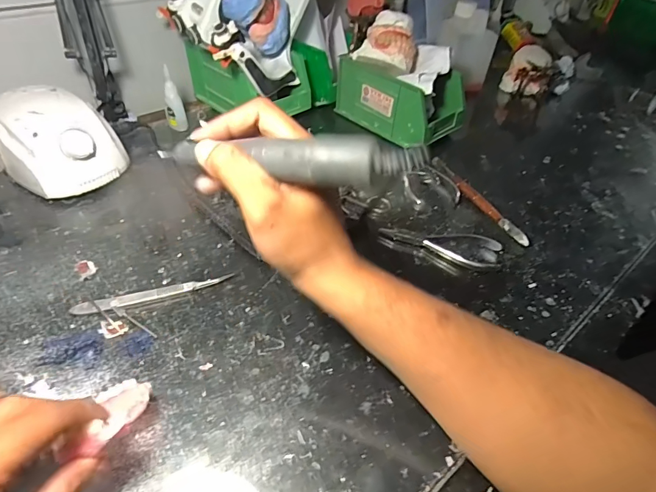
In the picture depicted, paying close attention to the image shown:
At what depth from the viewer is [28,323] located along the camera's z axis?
0.35m

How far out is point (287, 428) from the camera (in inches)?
11.69

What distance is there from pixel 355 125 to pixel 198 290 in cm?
38.0

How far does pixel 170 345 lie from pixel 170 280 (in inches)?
2.92

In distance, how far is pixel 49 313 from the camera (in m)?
0.35

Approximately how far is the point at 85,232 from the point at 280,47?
342 millimetres

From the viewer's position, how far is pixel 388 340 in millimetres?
264

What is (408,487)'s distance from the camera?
0.27m

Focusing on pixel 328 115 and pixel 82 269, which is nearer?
pixel 82 269

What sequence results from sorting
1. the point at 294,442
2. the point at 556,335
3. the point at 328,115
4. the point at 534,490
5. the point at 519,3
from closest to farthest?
the point at 534,490 → the point at 294,442 → the point at 556,335 → the point at 328,115 → the point at 519,3

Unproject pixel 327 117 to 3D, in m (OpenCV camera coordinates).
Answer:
(-0.001, -0.202, 0.652)

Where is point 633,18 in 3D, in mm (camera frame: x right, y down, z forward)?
(810, -604, 1101)

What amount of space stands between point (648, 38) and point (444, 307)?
4.162 feet

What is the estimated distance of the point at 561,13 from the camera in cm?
103.4

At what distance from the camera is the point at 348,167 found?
0.712 ft

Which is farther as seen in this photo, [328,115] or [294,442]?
[328,115]

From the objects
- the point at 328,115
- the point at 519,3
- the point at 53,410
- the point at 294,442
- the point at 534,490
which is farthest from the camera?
the point at 519,3

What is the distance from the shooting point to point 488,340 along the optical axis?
0.26 m

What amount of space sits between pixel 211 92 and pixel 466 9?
45.1 cm

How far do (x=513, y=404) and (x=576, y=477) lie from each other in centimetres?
5.1

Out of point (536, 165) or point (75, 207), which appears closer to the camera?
point (75, 207)

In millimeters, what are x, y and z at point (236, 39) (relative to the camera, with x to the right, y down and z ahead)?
(-108, -245, 493)

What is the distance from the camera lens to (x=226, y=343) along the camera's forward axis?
34.3 centimetres
